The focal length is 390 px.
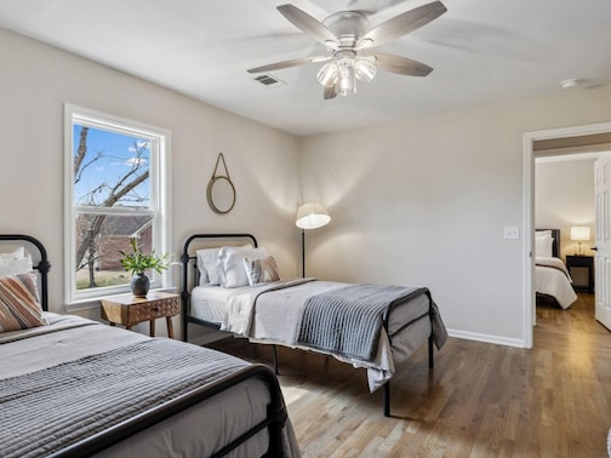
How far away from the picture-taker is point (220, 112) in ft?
14.2

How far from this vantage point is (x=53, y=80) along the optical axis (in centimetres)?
277

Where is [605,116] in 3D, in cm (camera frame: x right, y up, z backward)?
(282, 106, -385)

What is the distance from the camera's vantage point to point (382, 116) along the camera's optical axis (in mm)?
4731

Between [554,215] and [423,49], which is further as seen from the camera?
[554,215]

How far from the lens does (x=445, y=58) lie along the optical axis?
3.16 metres

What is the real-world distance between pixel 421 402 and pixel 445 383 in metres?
0.45

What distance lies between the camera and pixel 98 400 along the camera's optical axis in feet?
3.83

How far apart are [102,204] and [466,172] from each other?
3.79 metres

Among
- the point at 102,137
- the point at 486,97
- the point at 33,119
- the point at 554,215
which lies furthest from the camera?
the point at 554,215

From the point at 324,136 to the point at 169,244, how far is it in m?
2.79

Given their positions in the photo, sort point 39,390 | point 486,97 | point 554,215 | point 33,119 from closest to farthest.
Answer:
point 39,390
point 33,119
point 486,97
point 554,215

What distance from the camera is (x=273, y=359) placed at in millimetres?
3659

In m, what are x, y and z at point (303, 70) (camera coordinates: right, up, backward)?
(-0.02, 1.36, -3.34)

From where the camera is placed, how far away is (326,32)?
7.29 ft

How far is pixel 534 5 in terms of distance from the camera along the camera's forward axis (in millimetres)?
2423

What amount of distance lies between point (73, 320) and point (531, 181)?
14.1ft

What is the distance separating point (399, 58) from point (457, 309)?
3088mm

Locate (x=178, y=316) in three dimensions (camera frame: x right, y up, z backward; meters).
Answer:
(-1.28, -0.89, -3.82)

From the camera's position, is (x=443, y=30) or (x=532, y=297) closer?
(x=443, y=30)

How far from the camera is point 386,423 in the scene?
2524mm

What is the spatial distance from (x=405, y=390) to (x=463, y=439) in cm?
69

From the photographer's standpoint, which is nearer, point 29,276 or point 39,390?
point 39,390
